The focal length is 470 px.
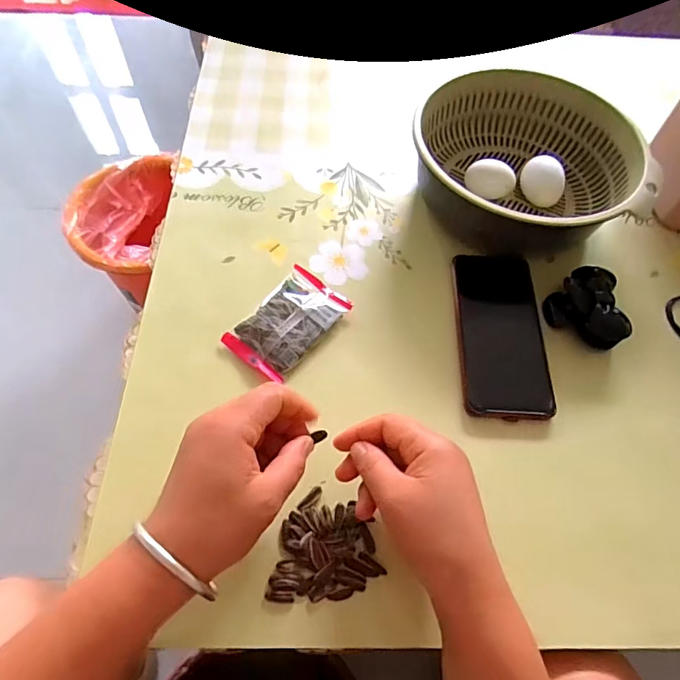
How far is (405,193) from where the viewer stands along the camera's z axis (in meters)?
0.522

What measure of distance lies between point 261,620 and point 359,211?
1.261 ft

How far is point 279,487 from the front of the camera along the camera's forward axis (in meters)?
0.281

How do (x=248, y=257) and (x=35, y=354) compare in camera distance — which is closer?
(x=248, y=257)

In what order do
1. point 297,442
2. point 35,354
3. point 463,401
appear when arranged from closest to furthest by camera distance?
point 297,442
point 463,401
point 35,354

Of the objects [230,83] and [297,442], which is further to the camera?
[230,83]

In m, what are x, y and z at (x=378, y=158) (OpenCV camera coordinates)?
(0.045, -0.212, 0.555)

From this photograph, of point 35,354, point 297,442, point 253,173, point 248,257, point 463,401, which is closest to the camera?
point 297,442

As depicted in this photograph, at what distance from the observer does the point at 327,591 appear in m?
0.325

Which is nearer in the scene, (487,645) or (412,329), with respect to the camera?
(487,645)

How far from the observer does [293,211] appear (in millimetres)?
503

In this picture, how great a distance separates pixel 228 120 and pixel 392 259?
279 mm

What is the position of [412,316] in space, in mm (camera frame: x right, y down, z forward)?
(68, -22, 445)

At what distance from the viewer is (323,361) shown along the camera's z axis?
1.369 ft

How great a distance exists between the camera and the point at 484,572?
25.8 centimetres

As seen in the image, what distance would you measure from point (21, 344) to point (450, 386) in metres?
1.229

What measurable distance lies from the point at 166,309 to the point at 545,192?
40.3 centimetres

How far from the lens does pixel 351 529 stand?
1.131 ft

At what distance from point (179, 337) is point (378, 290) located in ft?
0.619

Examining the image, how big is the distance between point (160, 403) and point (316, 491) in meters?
0.146

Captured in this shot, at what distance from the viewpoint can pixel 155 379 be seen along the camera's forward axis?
39.5 centimetres

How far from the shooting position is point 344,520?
0.347 m

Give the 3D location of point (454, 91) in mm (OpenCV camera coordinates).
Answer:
(123, -266, 509)
